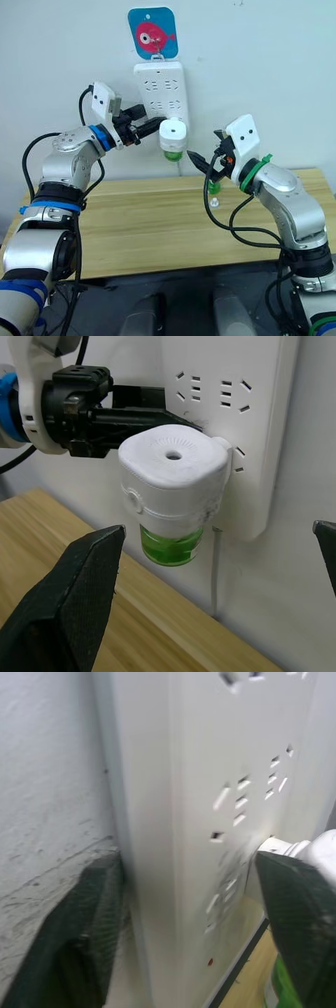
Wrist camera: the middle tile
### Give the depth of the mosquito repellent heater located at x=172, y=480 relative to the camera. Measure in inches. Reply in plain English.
In camera coordinates, the mosquito repellent heater located at x=172, y=480 has a depth of 4.7 in.

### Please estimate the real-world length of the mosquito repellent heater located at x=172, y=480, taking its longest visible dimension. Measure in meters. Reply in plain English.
The length of the mosquito repellent heater located at x=172, y=480 is about 0.084 m.

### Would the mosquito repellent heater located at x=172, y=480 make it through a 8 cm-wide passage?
yep

